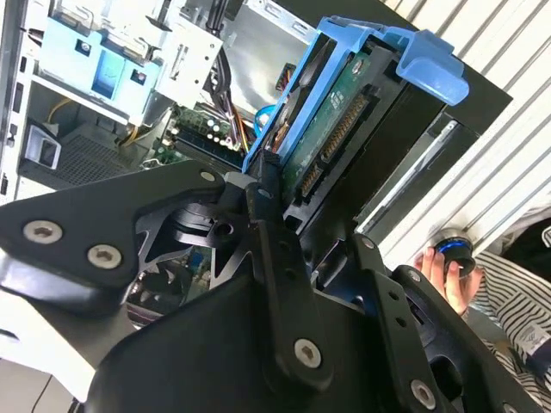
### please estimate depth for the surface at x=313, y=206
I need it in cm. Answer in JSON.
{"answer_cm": 12.9}

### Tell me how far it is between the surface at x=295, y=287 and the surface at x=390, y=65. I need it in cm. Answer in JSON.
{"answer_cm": 7.7}

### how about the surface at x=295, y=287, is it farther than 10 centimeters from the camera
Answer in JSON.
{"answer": false}

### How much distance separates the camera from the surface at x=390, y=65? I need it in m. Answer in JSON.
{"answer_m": 0.108}

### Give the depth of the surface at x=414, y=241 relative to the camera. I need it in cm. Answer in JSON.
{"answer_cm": 56.0}

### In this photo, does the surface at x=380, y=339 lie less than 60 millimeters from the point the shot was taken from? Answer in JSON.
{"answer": false}

